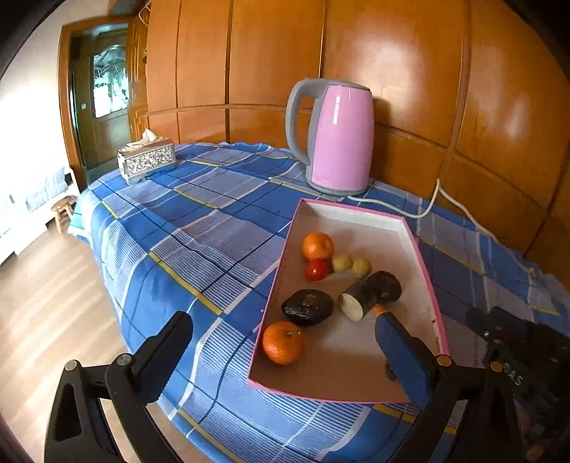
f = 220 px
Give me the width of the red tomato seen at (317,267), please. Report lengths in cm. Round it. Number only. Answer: 3
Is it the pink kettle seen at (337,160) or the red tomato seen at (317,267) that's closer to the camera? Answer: red tomato
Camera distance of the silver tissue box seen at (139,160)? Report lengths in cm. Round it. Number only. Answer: 47
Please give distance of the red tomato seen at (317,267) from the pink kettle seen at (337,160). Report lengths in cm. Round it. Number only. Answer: 26
